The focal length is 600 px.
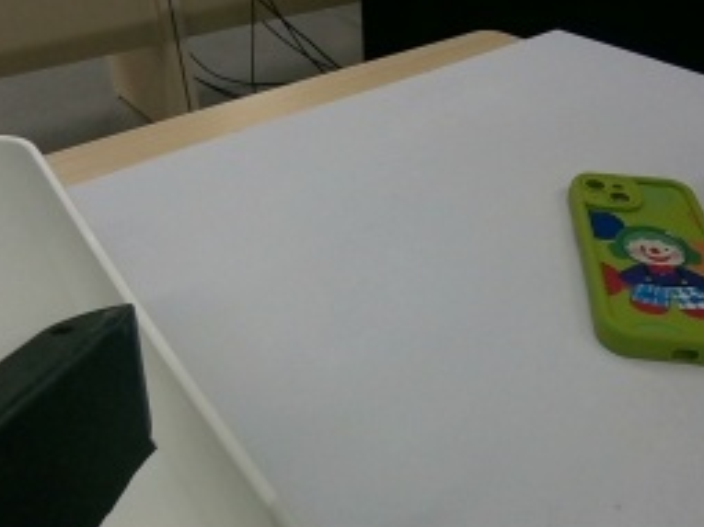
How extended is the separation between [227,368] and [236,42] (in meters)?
2.237

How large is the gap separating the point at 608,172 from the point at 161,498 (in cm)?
34.6

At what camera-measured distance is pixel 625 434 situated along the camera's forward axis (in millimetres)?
238

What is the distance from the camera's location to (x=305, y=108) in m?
0.533

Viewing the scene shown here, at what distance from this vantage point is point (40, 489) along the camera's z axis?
0.067 m

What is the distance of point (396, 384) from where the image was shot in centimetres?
26.1

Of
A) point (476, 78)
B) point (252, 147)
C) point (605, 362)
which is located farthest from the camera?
point (476, 78)

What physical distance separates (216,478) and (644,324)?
212 mm

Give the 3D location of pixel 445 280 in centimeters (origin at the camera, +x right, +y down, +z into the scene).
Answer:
(5.1, 0.9, 31.9)

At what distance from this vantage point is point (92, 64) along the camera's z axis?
7.926 ft

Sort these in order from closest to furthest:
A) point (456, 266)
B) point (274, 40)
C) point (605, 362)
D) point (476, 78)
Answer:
point (605, 362) < point (456, 266) < point (476, 78) < point (274, 40)

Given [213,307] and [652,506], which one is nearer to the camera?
[652,506]

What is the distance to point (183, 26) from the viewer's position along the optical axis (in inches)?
64.21

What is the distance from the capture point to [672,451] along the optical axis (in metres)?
0.231

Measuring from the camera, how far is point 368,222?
1.188ft

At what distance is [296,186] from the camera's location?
39.5 centimetres

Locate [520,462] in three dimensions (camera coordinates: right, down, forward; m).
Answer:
(0.066, 0.078, 0.229)

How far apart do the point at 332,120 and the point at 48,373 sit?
0.425m

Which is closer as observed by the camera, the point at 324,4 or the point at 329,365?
the point at 329,365

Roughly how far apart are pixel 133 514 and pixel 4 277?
12.2 cm

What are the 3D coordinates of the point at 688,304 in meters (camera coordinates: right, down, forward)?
(0.166, 0.020, 0.284)

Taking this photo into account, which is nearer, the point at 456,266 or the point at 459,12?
the point at 456,266

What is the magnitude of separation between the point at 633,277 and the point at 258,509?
0.245 m
